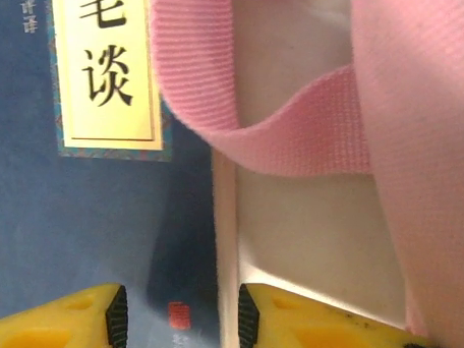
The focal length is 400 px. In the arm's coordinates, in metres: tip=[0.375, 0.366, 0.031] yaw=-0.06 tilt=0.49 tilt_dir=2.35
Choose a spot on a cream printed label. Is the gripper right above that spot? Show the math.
Cream printed label: at (105, 25)
Where the gripper would land: (203, 277)
Offset right in the image ≈ -0.025 m
Offset up in the image ≈ 0.067 m
Image right, in the arm's axes = (cos(yaw), sin(yaw)) = (cos(-0.06), sin(-0.06)) = (0.998, -0.060)
Image up, in the arm's axes = (-sin(yaw), cos(yaw)) = (0.060, 0.998)
Move = offset right × image right + offset up × image up = -0.025 × (0.998, -0.060) + 0.067 × (0.060, 0.998) = (-0.021, 0.068) m
Goal = tip + move = (0.375, 0.366) + (-0.021, 0.068) = (0.354, 0.434) m
Length of the move = √((-0.021)² + 0.068²) = 0.071 m
Lined up (within 0.02 m)? 0.071 ≥ 0.02, so no
